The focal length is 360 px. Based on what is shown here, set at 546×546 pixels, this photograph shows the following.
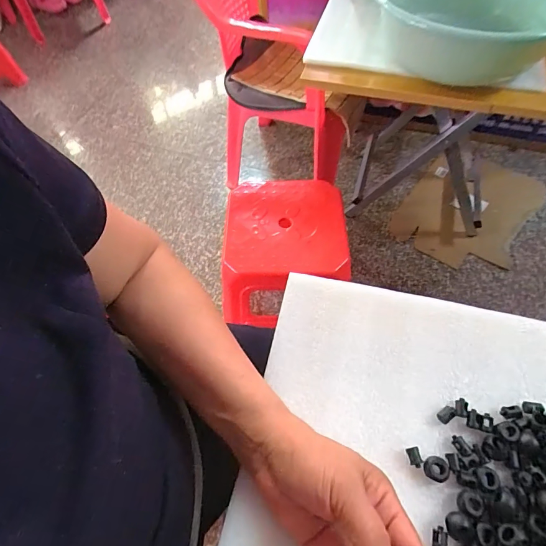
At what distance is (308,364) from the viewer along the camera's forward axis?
328 millimetres

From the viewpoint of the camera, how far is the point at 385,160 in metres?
1.273

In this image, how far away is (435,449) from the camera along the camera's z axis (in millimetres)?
286

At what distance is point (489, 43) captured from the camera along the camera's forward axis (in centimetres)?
53.7

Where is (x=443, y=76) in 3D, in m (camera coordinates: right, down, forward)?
(0.309, -0.357, 0.645)

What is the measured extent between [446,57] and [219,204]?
741 mm

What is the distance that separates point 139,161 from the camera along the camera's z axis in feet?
4.158

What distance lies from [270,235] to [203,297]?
0.402 m

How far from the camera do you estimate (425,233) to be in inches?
42.71

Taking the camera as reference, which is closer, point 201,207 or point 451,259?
point 451,259

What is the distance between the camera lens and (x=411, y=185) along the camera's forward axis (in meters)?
1.210

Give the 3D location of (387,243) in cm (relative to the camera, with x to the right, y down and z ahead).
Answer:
(33.5, -8.7, 104.5)

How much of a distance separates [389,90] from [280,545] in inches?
24.95

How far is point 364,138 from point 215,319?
116.1 centimetres

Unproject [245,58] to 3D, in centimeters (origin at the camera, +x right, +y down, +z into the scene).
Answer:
(-7.8, -60.8, 100.9)

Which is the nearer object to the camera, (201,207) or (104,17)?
(201,207)

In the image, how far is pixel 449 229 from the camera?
3.535 feet

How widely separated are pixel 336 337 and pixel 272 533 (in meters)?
0.161

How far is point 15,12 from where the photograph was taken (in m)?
1.793

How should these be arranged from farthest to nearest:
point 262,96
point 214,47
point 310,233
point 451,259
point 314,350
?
point 214,47, point 451,259, point 262,96, point 310,233, point 314,350

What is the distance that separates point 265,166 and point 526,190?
0.882m

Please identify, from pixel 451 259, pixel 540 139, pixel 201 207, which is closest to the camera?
pixel 451 259

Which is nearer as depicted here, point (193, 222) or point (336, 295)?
point (336, 295)
